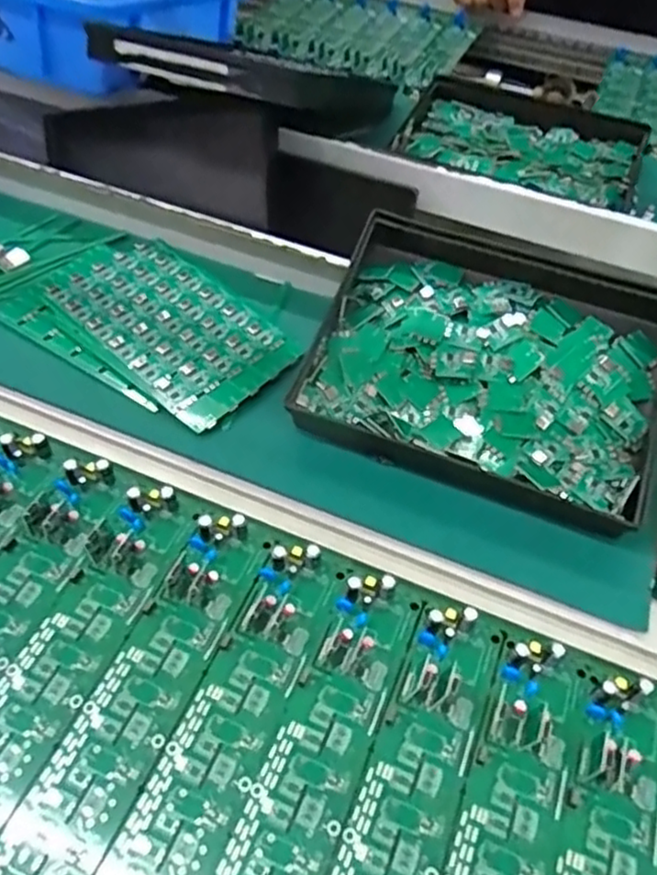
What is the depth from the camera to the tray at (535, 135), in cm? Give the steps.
Opposite edges: (410, 114), (639, 172)
True span parallel to the image plane ≈ 23.4 cm
Apparent span = √((639 - 410)² + (172 - 114)²) = 236 px
Focal length ≈ 690 px
Distance = focal length · true span / apparent span = 690 · 23.4 / 236 = 68.4 cm
